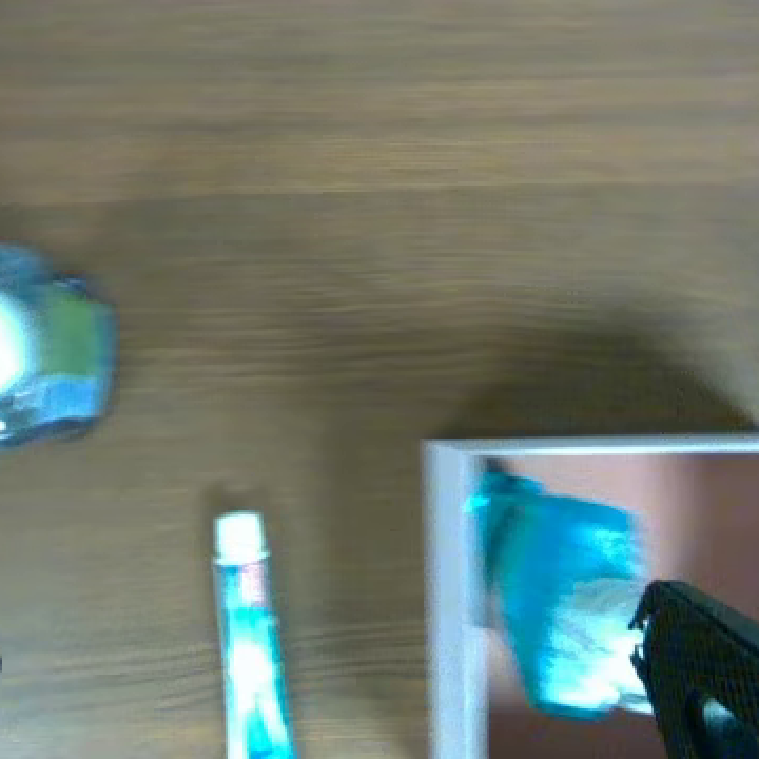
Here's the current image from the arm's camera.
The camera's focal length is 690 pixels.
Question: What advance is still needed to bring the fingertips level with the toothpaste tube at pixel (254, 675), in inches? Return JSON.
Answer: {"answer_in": 6.8}

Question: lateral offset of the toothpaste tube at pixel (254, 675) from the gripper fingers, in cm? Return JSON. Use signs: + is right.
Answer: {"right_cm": -3.5}

